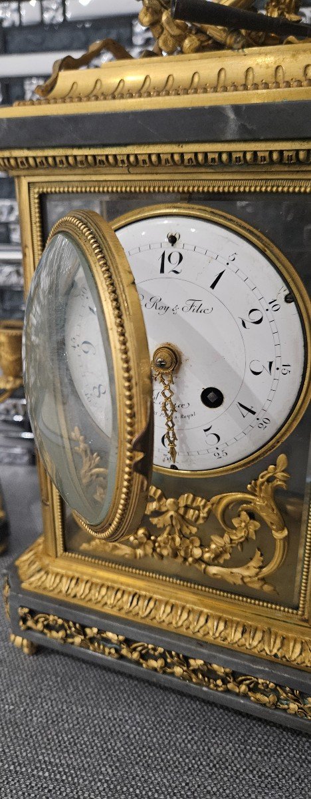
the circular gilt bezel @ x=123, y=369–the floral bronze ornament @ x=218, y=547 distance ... 0.13 m
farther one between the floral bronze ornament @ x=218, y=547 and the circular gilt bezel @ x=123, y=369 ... The floral bronze ornament
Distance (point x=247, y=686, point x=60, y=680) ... 0.11 m
